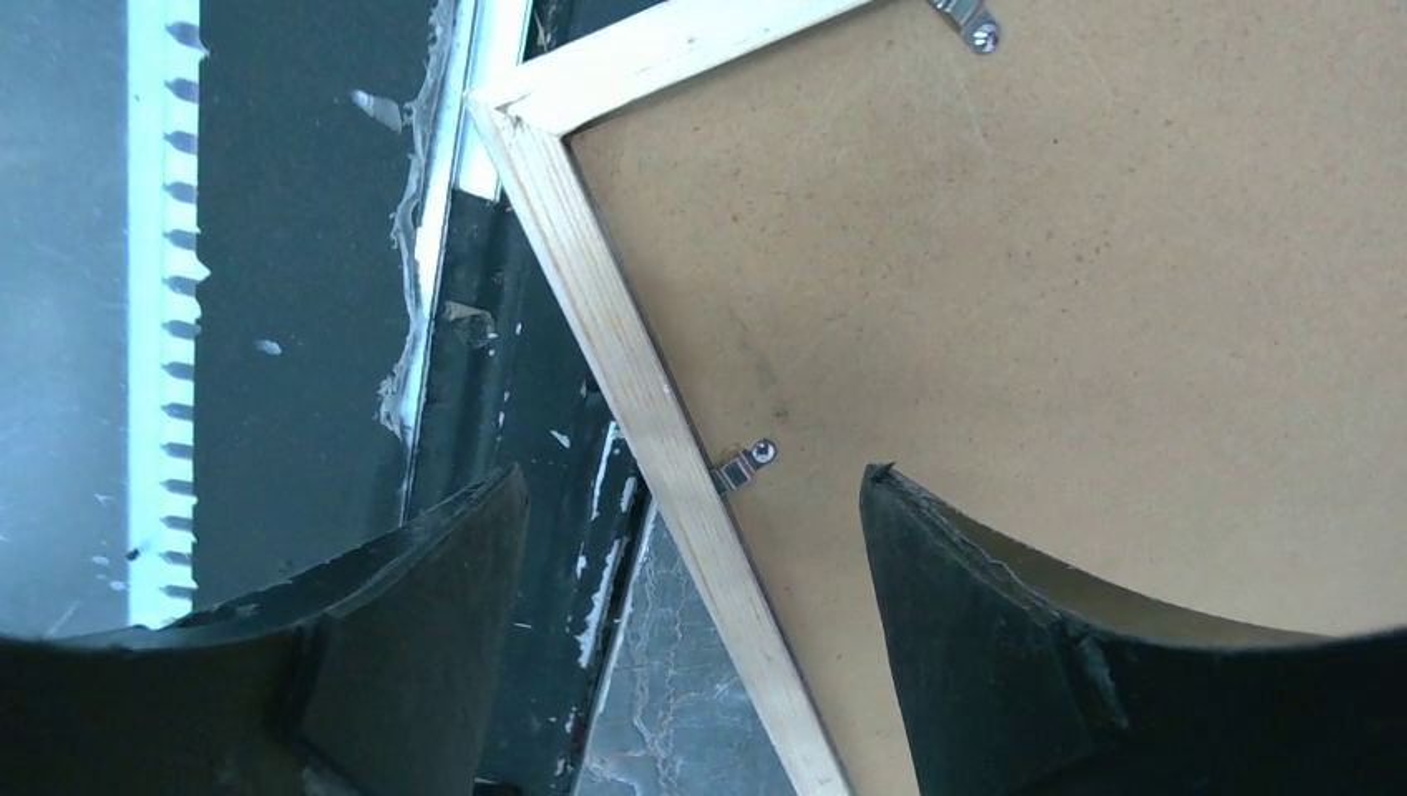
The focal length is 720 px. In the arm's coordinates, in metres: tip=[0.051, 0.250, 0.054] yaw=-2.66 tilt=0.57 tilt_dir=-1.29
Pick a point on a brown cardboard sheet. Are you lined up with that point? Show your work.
Brown cardboard sheet: pixel (1012, 272)
Where the gripper would land: (677, 426)
Offset right in the image ~ 0.087 m
Offset up in the image ~ 0.036 m
Image right, in the arm's axes = (cos(yaw), sin(yaw)) = (cos(-2.66), sin(-2.66)) = (-0.886, -0.463)
Image up, in the arm's axes = (-sin(yaw), cos(yaw)) = (0.463, -0.886)
Move = offset right * image right + offset up * image up = 0.087 * (-0.886, -0.463) + 0.036 * (0.463, -0.886) = (-0.060, -0.072) m
New position = tip + move = (0.051, 0.250) + (-0.060, -0.072) = (-0.009, 0.178) m
Length of the move = sqrt((-0.060)**2 + (-0.072)**2) = 0.094 m
Lined up (within 0.02 m)? 0.094 >= 0.02, so no
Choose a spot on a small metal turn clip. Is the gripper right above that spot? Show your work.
Small metal turn clip: pixel (740, 468)
Where the gripper would land: (677, 426)
Offset right in the image ~ 0.017 m
Offset up in the image ~ -0.015 m
Image right, in the arm's axes = (cos(yaw), sin(yaw)) = (cos(-2.66), sin(-2.66)) = (-0.886, -0.463)
Image up, in the arm's axes = (-sin(yaw), cos(yaw)) = (0.463, -0.886)
Move = offset right * image right + offset up * image up = 0.017 * (-0.886, -0.463) + (-0.015) * (0.463, -0.886) = (-0.022, 0.005) m
New position = tip + move = (0.051, 0.250) + (-0.022, 0.005) = (0.029, 0.255) m
Length of the move = sqrt((-0.022)**2 + 0.005**2) = 0.023 m
Lined up (within 0.02 m)? 0.023 >= 0.02, so no
